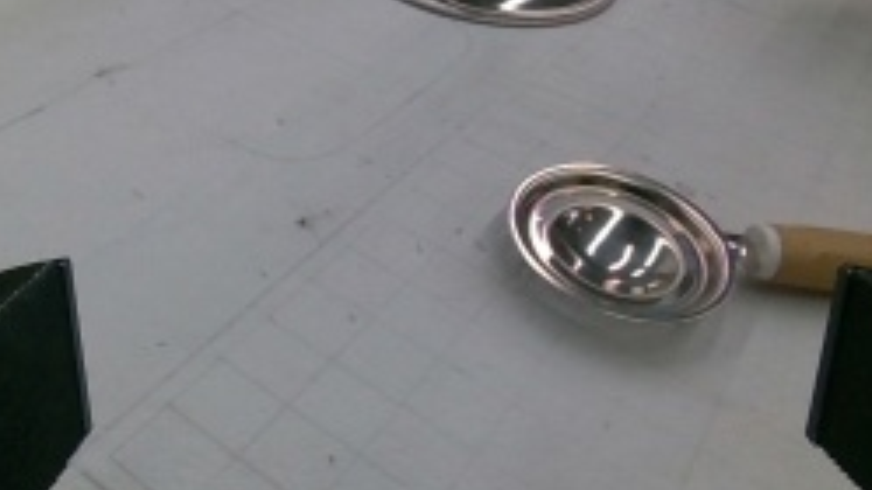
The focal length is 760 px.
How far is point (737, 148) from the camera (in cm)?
31.6
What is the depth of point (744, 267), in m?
0.254
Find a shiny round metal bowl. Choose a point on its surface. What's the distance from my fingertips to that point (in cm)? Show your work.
Where the fingertips would meet: pixel (440, 291), depth ~ 11.2 cm
Shiny round metal bowl: pixel (614, 239), depth ~ 25.7 cm
Ahead = object depth - fingertip depth = 25.7 - 11.2 = 14.5 cm
Right of the fingertips ~ 7.3 cm
Down from the fingertips ~ -0.9 cm
Total distance = sqrt(ahead**2 + right**2 + down**2) = sqrt(14.5**2 + 7.3**2 + (-0.9)**2) = 16.3 cm
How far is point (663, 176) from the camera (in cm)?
29.7
